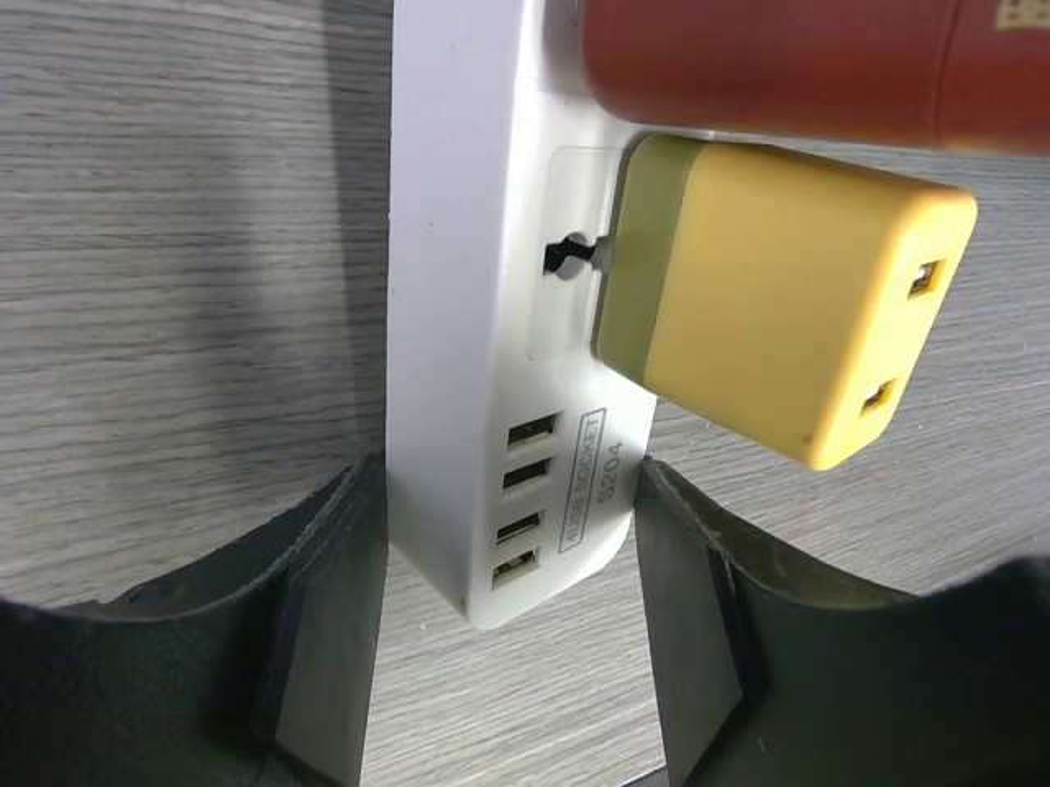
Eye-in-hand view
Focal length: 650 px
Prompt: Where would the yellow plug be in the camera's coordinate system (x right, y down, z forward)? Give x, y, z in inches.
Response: [1.3, -0.4, 3.4]

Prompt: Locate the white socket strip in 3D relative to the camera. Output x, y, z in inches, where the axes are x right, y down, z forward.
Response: [-0.4, -0.9, 3.9]

